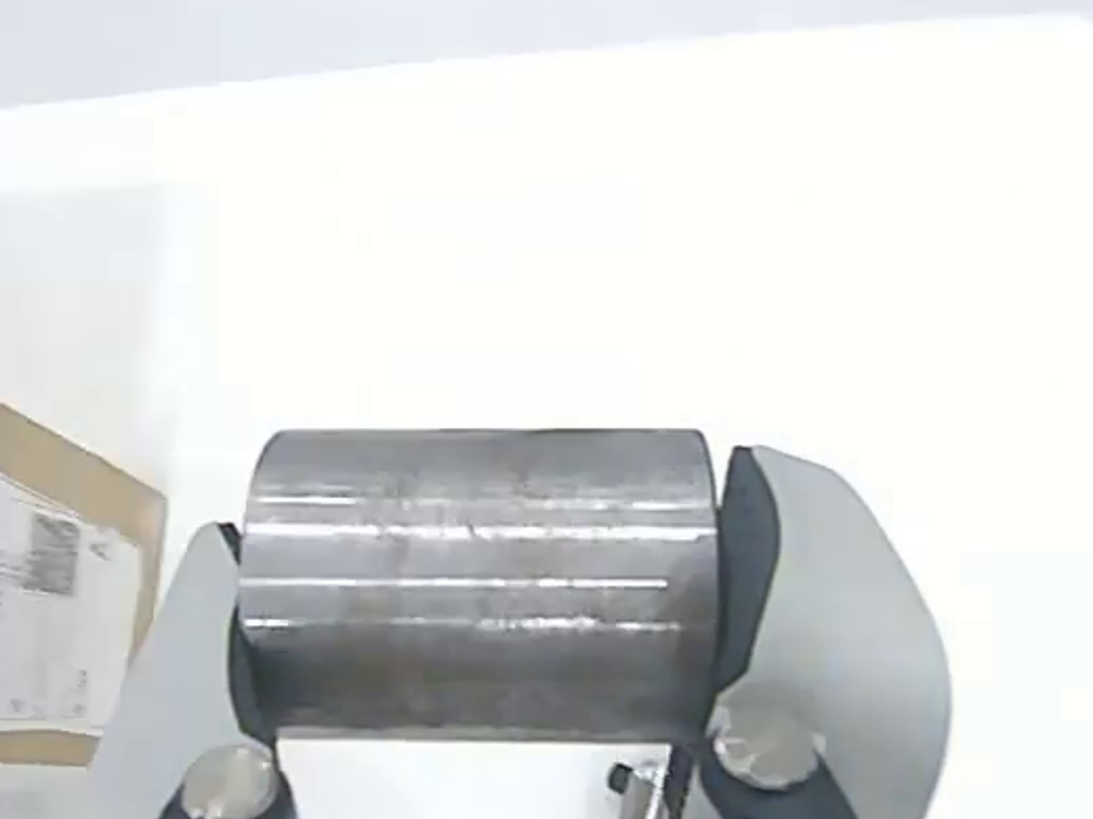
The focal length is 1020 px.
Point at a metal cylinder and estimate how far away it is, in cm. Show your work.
Location: (421, 580)
Endpoints: (478, 431), (478, 736)
Size in the image = 736 − 431 = 305 px
Actual size ≈ 3.6 cm
Depth = focal length × actual size ÷ size in the image = 1020 × 3.6 ÷ 305 = 12.0 cm
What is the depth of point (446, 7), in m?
1.20
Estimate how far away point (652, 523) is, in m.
0.11
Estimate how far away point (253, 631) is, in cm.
11.4
